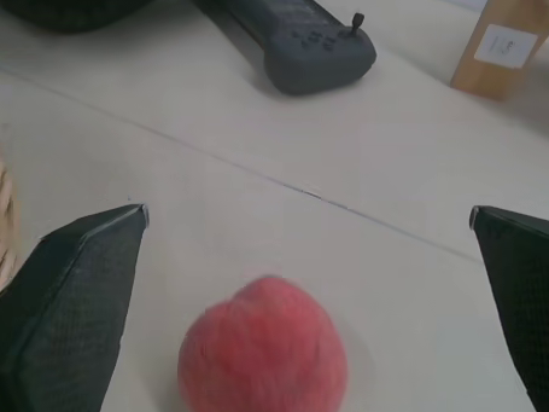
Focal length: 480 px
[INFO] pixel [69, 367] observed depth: 6.7 centimeters
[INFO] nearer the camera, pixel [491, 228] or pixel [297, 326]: pixel [491, 228]
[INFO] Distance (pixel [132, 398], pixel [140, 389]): 0.4 centimeters
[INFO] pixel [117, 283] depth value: 8.6 centimeters
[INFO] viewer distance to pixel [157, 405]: 17.6 centimeters
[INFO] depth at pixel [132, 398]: 17.7 centimeters
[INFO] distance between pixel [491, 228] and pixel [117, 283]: 7.2 centimeters
